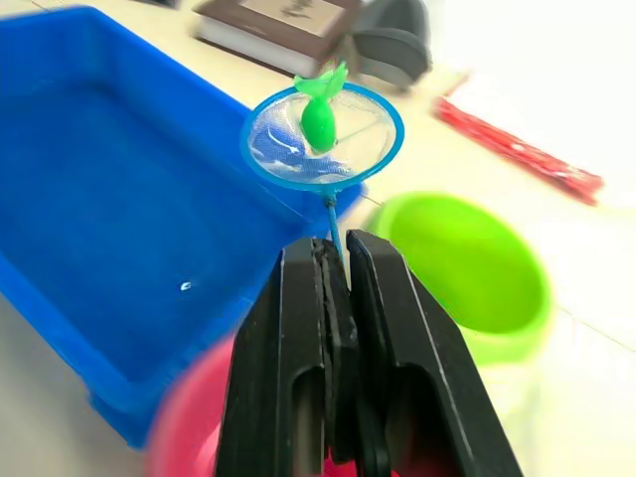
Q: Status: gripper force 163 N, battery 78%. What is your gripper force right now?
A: My gripper force is 163 N.
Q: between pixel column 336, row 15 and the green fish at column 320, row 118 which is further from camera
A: Pixel column 336, row 15.
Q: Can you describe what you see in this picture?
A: My black gripper is holding a small blue net with a green toy in it, above a pink container and beside a blue bin and a lime green container on a light surface.
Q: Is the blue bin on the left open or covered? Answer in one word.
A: Open
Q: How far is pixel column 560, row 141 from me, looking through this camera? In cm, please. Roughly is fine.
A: 52 cm.
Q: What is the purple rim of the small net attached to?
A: The net's rim is blue, not purple; it's attached to a thin blue handle.
